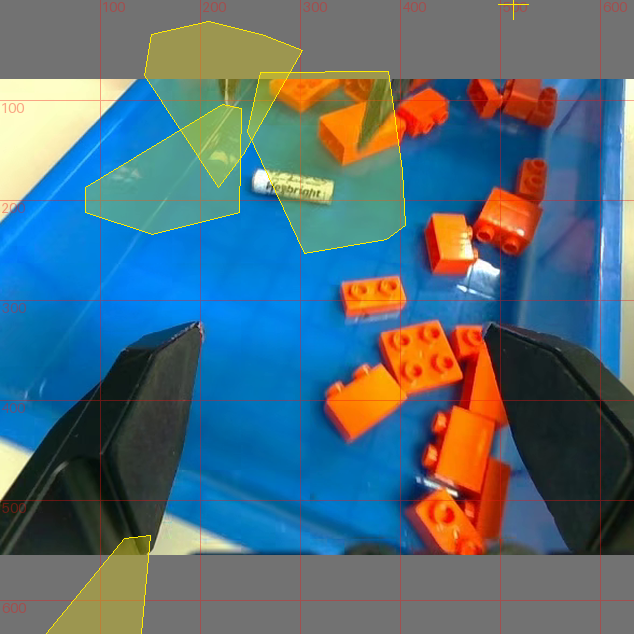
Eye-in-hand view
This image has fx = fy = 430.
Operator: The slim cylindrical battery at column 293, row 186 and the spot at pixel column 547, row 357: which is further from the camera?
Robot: the slim cylindrical battery at column 293, row 186
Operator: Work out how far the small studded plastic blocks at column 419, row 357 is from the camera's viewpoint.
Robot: about 7.1 inches
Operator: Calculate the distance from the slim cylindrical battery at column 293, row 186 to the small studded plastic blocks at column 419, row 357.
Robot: about 4.4 inches
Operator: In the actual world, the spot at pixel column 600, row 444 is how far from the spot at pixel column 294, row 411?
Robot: about 5.1 inches
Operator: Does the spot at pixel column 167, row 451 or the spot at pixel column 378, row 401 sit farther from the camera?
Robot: the spot at pixel column 378, row 401
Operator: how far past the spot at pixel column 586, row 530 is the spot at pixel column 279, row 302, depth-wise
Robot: about 5.4 inches
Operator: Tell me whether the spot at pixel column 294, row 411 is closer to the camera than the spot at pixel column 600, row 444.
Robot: no
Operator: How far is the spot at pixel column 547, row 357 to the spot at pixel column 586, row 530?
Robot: about 1.1 inches
